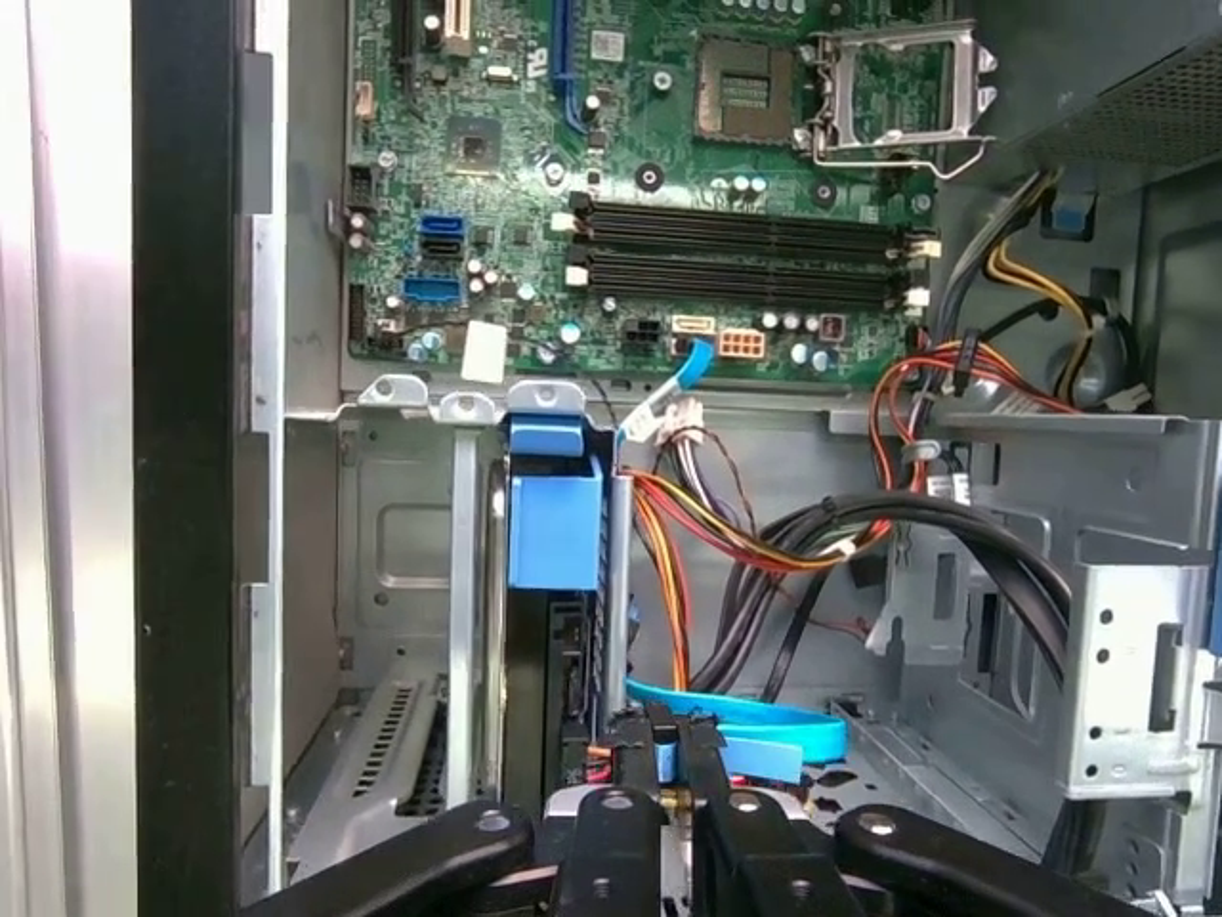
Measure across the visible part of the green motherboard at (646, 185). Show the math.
Real span ≈ 24.5 cm
Opposite edges: (349, 176), (933, 195)
Span in the image = √((933 − 349)² + (195 − 176)²) = 584 px
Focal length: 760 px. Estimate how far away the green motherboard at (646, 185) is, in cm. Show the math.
Depth = focal length × real span / span in the image = 760 × 24.5 / 584 = 31.9 cm
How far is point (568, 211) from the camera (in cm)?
31.0
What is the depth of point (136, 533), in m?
0.150
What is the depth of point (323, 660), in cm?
28.7
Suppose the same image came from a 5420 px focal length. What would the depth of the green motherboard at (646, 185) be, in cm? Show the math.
Depth = focal length × real span / span in the image = 5420 × 24.5 / 584 = 227.4 cm
